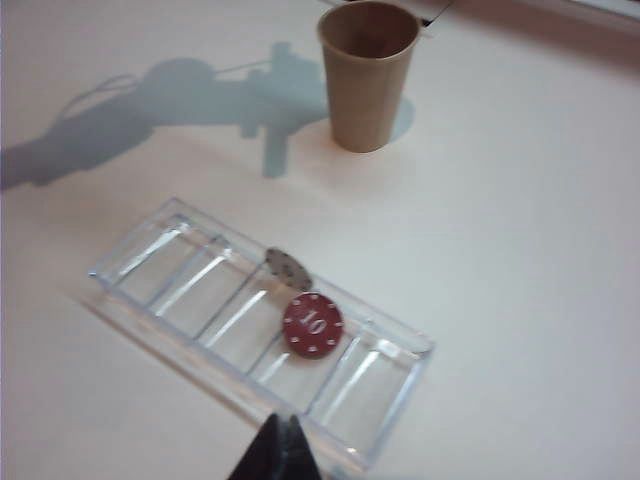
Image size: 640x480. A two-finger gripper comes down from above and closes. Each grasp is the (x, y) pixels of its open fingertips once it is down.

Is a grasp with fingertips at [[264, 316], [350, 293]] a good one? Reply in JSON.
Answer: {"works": true}

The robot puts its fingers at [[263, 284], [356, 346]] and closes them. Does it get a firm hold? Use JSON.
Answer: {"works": false, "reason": "slips"}

